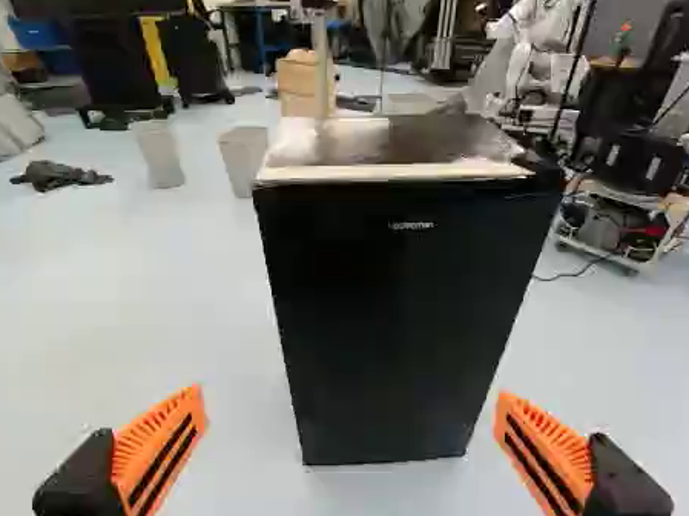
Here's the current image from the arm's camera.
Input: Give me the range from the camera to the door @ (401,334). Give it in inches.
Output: ~27 inches.
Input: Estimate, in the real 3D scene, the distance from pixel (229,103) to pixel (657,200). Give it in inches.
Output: ~189 inches.
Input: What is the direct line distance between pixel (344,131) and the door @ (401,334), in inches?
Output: ~16 inches.
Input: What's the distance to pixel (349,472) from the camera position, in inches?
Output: ~35 inches.
